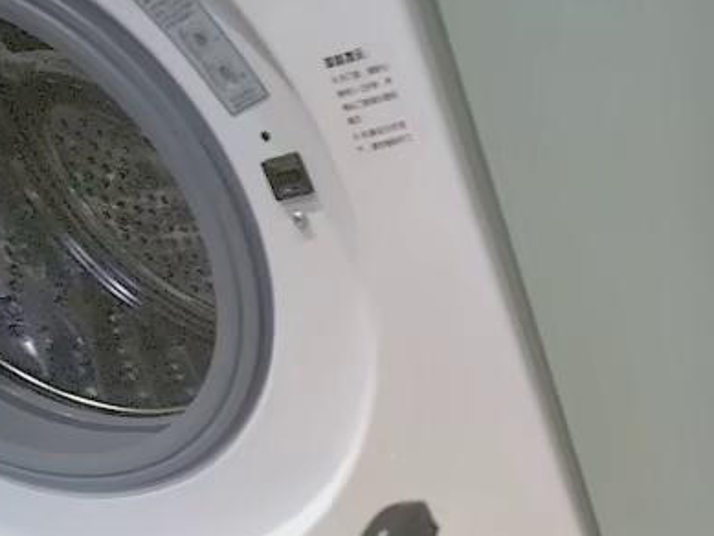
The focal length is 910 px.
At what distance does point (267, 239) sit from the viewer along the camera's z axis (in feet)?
1.759

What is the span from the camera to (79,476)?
2.183 ft

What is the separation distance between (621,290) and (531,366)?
7.0 cm

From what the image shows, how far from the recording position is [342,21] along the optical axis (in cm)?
44.9

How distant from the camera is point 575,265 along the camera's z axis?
0.460m

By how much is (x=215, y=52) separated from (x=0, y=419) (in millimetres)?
336

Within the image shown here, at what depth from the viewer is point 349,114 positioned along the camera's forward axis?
467 mm

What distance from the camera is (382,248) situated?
19.32 inches

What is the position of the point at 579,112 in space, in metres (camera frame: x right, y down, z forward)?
(0.103, -0.074, 0.429)

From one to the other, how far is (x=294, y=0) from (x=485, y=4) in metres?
0.088

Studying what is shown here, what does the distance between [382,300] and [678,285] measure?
15.9 centimetres

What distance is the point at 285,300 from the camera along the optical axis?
0.549m

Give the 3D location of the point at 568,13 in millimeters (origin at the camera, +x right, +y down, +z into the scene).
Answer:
(93, -114, 413)

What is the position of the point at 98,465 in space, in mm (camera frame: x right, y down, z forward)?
(-169, 135, 659)

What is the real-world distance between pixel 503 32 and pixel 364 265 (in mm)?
152

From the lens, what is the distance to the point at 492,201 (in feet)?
1.548

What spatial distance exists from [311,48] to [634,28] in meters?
0.151

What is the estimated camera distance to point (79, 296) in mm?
758
